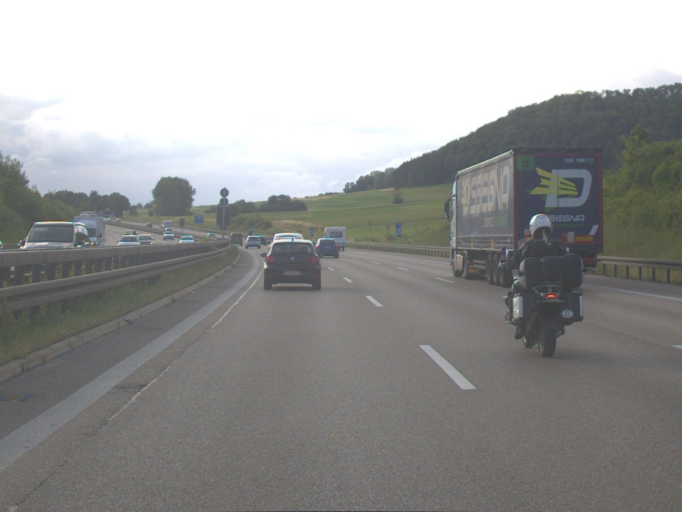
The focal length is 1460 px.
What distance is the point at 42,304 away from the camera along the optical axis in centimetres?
1903

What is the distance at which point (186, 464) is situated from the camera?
9.77 m

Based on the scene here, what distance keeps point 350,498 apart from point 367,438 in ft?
8.03

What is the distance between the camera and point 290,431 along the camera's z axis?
11490 millimetres

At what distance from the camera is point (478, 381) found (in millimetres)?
15288

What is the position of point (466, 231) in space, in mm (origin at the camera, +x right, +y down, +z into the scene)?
(4889, -926, 56722)

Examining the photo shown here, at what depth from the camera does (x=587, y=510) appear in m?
8.19

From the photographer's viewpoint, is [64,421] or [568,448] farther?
[64,421]

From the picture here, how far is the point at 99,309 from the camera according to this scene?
2402cm

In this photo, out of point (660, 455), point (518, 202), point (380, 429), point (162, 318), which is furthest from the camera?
point (518, 202)

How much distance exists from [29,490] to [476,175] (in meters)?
45.8

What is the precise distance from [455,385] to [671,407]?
257 centimetres

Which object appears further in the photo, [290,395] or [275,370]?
[275,370]

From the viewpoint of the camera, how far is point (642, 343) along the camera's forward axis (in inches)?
814

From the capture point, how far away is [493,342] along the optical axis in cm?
2103

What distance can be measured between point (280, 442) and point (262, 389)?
3659 mm

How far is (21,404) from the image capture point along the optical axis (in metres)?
13.1

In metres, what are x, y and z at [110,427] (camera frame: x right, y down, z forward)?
(-1.84, 1.36, 11.64)

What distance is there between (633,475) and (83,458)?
12.1ft

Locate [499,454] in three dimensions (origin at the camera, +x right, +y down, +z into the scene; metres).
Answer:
(1.12, 1.39, 10.30)

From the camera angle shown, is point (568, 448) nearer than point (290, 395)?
Yes

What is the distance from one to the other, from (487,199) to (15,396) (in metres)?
37.6

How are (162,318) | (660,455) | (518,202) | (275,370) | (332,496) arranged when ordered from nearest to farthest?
(332,496)
(660,455)
(275,370)
(162,318)
(518,202)
